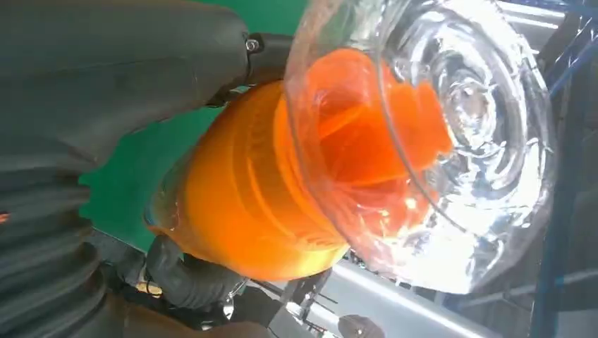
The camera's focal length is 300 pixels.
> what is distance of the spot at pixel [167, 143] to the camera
About 37.7 centimetres.
